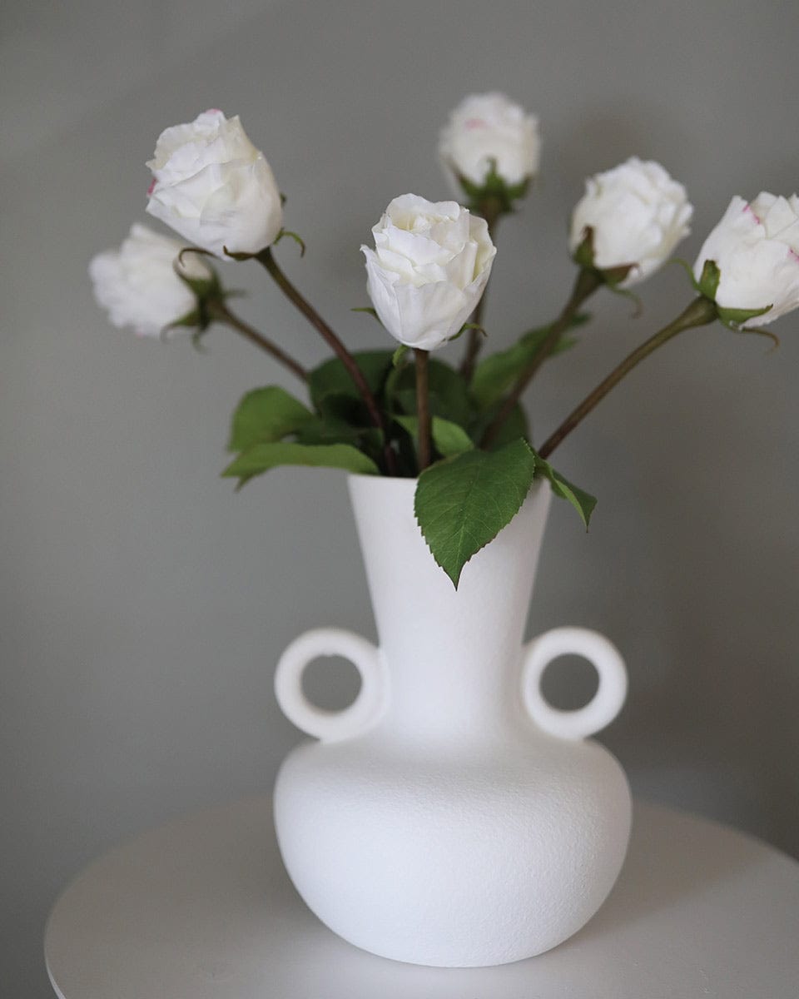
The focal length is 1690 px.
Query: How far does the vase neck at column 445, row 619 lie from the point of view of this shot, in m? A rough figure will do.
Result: 0.69 m
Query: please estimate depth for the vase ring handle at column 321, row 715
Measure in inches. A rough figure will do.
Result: 29 in
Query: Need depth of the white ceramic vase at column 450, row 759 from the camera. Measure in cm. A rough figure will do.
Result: 68 cm
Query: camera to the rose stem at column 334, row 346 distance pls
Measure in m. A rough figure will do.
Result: 0.72 m
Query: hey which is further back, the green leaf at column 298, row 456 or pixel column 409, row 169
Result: pixel column 409, row 169
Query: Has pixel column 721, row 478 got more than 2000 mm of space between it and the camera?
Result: nope
